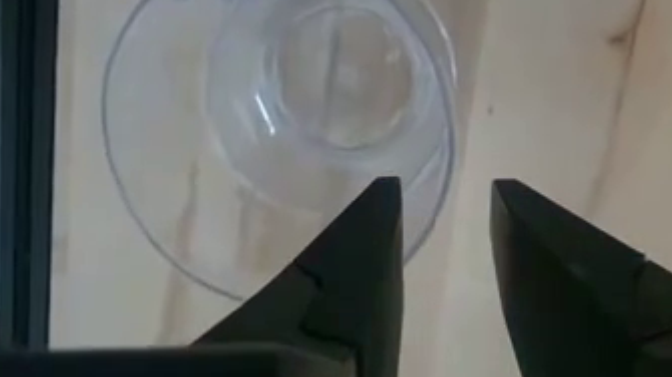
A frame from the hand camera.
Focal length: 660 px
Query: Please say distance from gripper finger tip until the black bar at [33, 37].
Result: I'd put it at 7.0 in.
